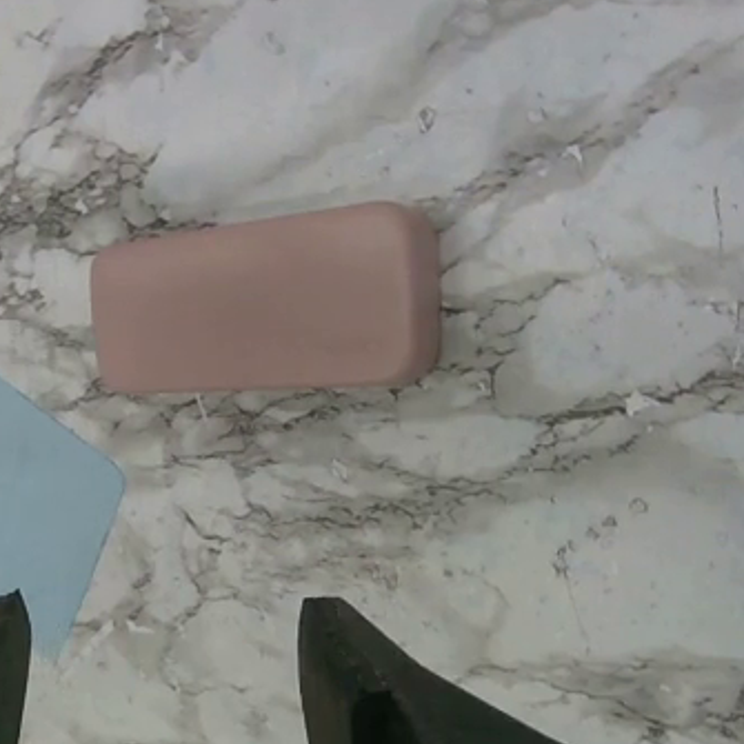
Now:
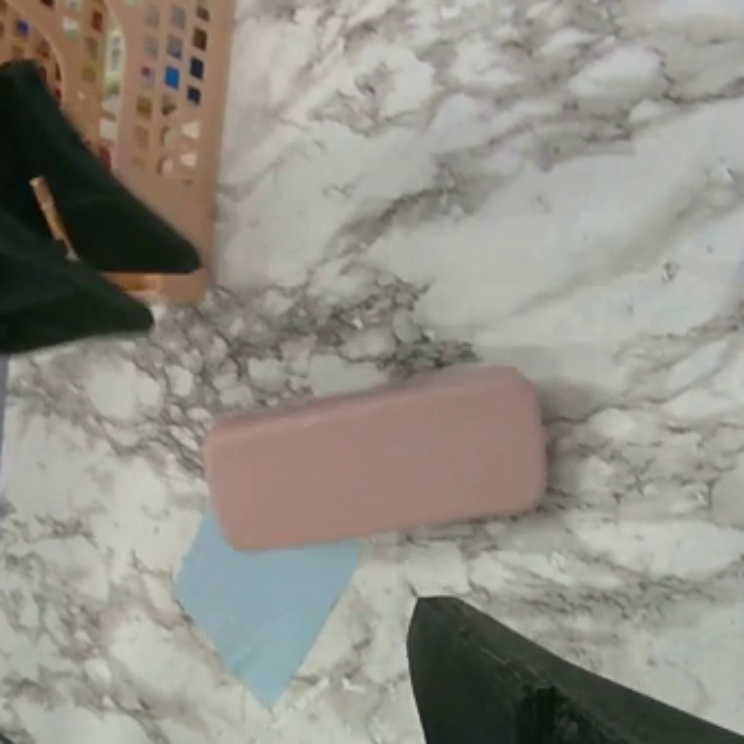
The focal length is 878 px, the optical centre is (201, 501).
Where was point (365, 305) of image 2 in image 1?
[86, 184]
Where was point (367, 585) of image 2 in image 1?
[137, 515]
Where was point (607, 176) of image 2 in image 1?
[345, 2]
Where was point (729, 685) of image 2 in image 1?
[528, 589]
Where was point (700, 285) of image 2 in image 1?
[462, 135]
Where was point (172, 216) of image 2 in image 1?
out of view
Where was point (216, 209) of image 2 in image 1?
out of view
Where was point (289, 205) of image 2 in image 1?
out of view
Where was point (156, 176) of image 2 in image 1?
out of view
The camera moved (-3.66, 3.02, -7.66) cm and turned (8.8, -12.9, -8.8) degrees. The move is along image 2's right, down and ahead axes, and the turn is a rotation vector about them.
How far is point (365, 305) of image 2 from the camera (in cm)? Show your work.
Match in image 1: (86, 184)
Lens distortion: small
Corrected for the turn = (86, 184) rotated by (-8.8, 12.9, 8.8) degrees = (323, 331)
Shift in x = 323 - 365 = -42 px
Pixels from centre = 323 - 201 = 122 px
Depth = (focal length * move right - pixels from centre * move ahead) / shift = (878 * (-3.66) - 122 * (-7.66)) / (-42) = (-3213.48 - (-934.52)) / (-42) = -2278.96 / (-42) = 54.3 cm
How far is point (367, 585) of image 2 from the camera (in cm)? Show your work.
Match in image 1: (137, 515)
Lens distortion: small
Corrected for the turn = (137, 515) rotated by (-8.8, 12.9, 8.8) degrees = (324, 657)
Shift in y = 657 - 585 = 72 px
Pixels from centre = 657 - 501 = 156 px
Depth = (focal length * move down - pixels from centre * move ahead) / shift = (878 * 3.02 - 156 * (-7.66)) / 72 = (2651.56 - (-1194.96)) / 72 = 3846.52 / 72 = 53.4 cm
